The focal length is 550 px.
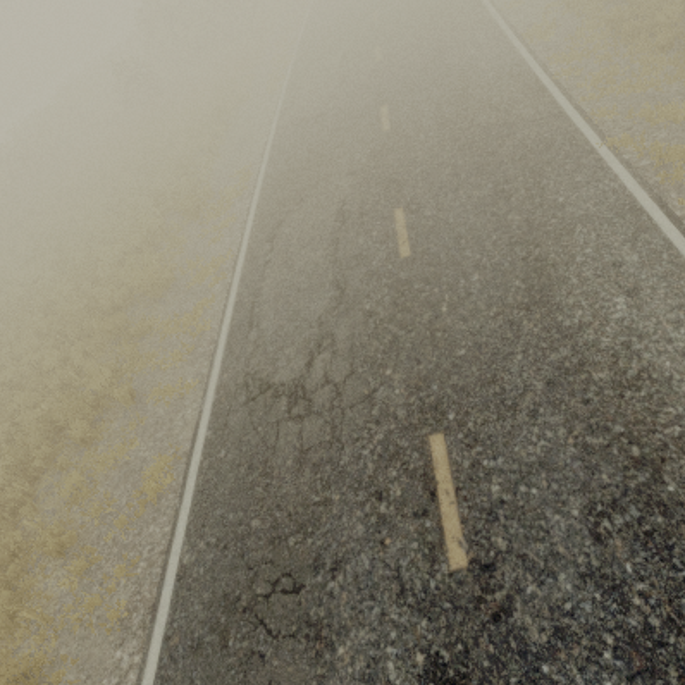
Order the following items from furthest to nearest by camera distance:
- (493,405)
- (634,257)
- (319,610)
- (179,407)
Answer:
(179,407) > (634,257) > (493,405) > (319,610)

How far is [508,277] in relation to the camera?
8314 mm

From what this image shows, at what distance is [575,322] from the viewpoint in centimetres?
717

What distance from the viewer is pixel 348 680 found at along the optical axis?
15.6ft

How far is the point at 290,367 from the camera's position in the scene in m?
8.78

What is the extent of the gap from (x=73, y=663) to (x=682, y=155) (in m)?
11.5

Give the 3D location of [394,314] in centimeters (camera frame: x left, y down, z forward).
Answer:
(-81, -37, 869)

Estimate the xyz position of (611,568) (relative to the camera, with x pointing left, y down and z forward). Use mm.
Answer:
(-2405, 2038, 4697)

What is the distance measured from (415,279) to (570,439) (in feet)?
13.4

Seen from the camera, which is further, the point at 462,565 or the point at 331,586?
the point at 331,586

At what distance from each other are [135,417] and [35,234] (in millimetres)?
14369

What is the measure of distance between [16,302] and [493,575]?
16164 mm

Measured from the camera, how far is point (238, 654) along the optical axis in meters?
5.41

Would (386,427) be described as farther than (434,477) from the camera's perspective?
Yes

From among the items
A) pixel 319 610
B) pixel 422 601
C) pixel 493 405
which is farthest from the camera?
pixel 493 405

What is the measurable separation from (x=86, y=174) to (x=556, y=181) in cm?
2072

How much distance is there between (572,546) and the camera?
4.97 metres

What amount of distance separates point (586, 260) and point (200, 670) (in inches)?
285

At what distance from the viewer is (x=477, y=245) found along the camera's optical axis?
9236mm

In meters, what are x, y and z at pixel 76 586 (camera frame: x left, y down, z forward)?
(3.72, 3.43, 7.27)

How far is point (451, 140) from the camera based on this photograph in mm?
12517

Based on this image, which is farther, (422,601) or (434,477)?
(434,477)
